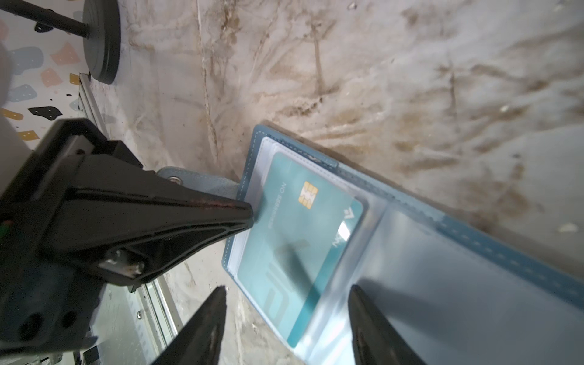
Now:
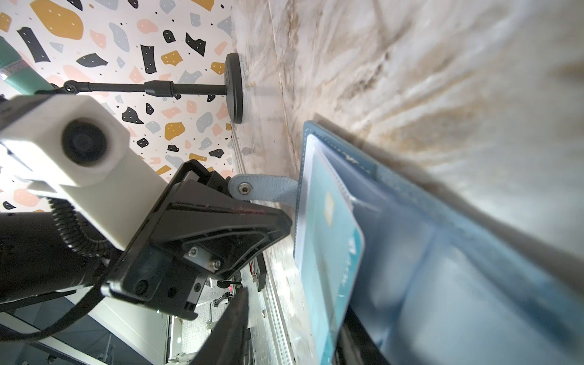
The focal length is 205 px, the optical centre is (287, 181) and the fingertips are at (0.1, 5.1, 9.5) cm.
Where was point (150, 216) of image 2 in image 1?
[8, 209]
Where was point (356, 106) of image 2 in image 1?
[293, 124]
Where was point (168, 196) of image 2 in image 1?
[56, 177]
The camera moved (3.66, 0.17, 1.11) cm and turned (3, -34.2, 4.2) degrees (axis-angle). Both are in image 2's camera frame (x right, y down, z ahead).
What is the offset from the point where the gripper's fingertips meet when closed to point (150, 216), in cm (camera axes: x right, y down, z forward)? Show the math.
Match in image 1: (8, 209)
Lens distortion: small
Corrected for the turn = (8, 209) rotated by (-3, 34.2, -4.2) degrees = (215, 217)
Parallax in x = 215 − 150 = 65 px
Pixels from centre = 215 − 287 = -72 px
Depth = (focal length × move right − pixels from centre × move ahead) / parallax = (205 × 3.66 − (-72) × 1.11) / 65 = (750.3 − (-79.92)) / 65 = 830.22 / 65 = 12.8 cm
Right of the camera = (x − centre x) × depth / focal length = (150 − 287) × 12.8 / 205 = -8.6 cm
Down from the camera = (y − centre y) × depth / focal length = (216 − 181) × 12.8 / 205 = 2.2 cm
Offset = (right, down, depth) − fingertips = (-8.6, 2.2, 12.8) − (0.1, 5.1, 9.5) = (-8.7, -2.9, 3.3) cm
Would the fingertips close on that exact spot? no
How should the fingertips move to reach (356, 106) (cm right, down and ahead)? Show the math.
Match in image 1: (293, 124)
Lens distortion: small
Corrected for the turn = (293, 124) rotated by (-3, 34.2, -4.2) degrees = (429, 119)
Parallax in x = 429 − 356 = 73 px
Pixels from centre = 429 − 287 = 142 px
Depth = (focal length × move right − pixels from centre × move ahead) / parallax = (205 × 3.66 − 142 × 1.11) / 73 = (750.3 − 157.62) / 73 = 592.68 / 73 = 8.1 cm
Right of the camera ≈ 2.7 cm
Down from the camera ≈ -2.8 cm
Offset = (right, down, depth) − fingertips = (2.7, -2.8, 8.1) − (0.1, 5.1, 9.5) = (2.6, -7.9, -1.4) cm
Would the fingertips close on that exact spot? no
